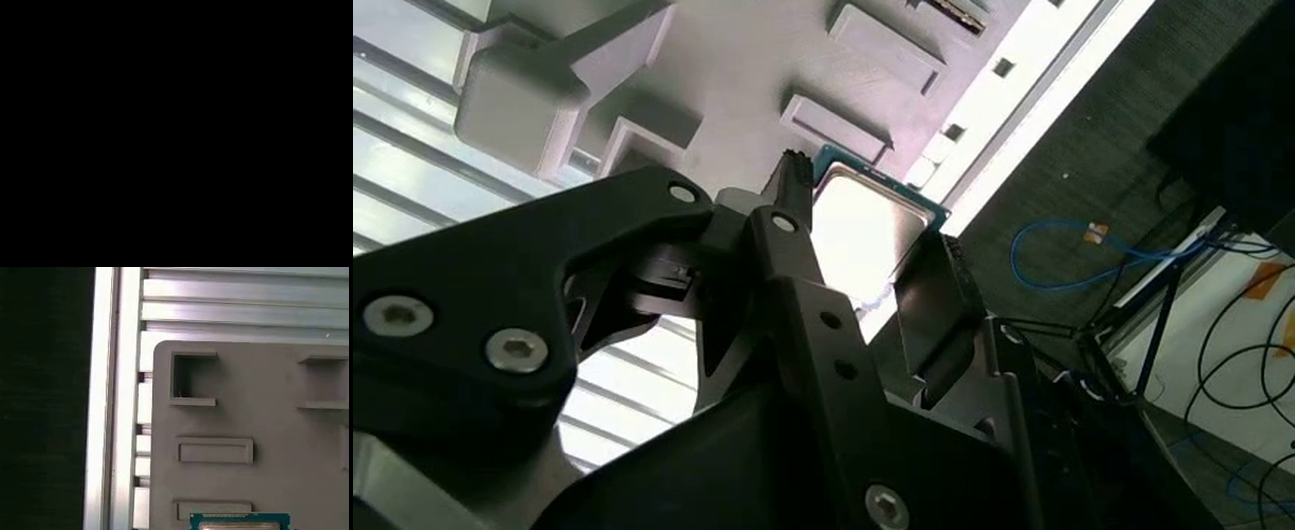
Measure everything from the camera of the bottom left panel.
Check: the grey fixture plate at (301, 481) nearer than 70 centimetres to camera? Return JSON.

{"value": true}

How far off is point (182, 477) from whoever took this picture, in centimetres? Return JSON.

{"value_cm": 31.7}

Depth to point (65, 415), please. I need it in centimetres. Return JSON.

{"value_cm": 121.3}

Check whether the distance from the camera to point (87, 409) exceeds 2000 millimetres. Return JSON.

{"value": false}

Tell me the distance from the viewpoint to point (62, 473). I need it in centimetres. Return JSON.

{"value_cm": 121.3}

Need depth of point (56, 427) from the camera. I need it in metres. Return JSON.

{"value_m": 1.215}

